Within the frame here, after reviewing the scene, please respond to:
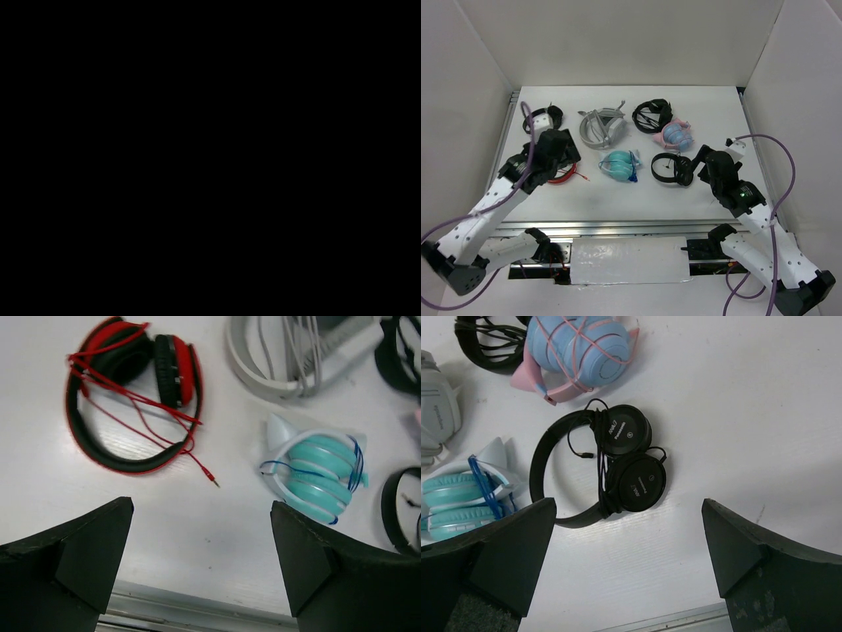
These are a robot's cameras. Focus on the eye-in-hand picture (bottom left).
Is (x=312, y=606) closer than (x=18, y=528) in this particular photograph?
Yes

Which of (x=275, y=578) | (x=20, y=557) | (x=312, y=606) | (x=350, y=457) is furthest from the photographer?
(x=275, y=578)

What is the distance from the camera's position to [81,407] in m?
0.35

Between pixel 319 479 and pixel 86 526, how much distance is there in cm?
28.9

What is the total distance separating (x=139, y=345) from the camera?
0.29 metres

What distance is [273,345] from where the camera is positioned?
39.2cm

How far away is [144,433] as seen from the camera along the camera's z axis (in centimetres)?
36.2

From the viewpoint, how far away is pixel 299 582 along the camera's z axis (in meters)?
0.10

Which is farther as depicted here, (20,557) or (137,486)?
(137,486)

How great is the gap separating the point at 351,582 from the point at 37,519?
1.263 ft

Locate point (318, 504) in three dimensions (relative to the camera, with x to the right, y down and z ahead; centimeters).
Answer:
(13.5, 3.6, 32.4)

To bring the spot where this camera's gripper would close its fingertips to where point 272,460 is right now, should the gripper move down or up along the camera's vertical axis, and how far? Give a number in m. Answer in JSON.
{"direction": "up", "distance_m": 0.036}

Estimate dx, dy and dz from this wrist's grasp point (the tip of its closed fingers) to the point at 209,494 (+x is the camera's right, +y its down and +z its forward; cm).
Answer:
(0.5, 0.9, 22.6)

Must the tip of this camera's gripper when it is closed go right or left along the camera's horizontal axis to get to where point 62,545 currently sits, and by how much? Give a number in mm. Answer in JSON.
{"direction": "left", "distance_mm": 42}

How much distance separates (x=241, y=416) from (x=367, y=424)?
213 millimetres

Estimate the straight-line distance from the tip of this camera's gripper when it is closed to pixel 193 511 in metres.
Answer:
0.23

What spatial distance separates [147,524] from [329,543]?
30.9cm

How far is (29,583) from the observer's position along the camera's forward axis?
0.07m

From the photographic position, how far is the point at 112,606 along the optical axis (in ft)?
1.17

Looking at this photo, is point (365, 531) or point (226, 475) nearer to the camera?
point (226, 475)

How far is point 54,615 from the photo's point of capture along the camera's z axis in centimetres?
8.0

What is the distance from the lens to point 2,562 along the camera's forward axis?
60mm

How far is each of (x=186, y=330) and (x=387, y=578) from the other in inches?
15.83

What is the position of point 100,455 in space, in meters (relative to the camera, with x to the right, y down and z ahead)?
(-0.137, -0.025, 0.320)

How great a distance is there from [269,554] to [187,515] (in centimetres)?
13.8

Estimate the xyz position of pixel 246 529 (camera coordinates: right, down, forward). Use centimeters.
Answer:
(5.3, 8.0, 38.3)

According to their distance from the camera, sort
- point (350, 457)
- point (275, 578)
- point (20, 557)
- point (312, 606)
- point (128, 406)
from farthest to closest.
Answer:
point (275, 578) → point (128, 406) → point (350, 457) → point (312, 606) → point (20, 557)
